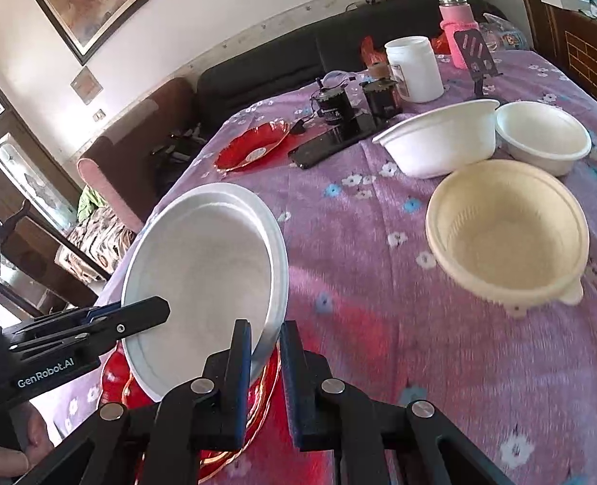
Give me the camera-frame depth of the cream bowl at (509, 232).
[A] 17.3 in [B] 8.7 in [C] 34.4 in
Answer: [B]
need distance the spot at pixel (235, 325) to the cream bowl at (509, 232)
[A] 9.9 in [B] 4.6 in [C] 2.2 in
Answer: [A]
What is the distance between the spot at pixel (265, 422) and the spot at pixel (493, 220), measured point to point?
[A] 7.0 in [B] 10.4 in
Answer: [B]
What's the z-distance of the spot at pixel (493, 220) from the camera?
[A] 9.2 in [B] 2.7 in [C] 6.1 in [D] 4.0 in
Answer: [A]
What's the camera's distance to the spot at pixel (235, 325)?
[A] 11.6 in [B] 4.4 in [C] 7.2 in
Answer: [B]
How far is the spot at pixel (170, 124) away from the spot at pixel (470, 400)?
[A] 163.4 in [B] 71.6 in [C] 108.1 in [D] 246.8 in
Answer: [B]
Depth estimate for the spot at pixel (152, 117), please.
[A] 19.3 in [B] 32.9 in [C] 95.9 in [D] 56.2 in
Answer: [D]
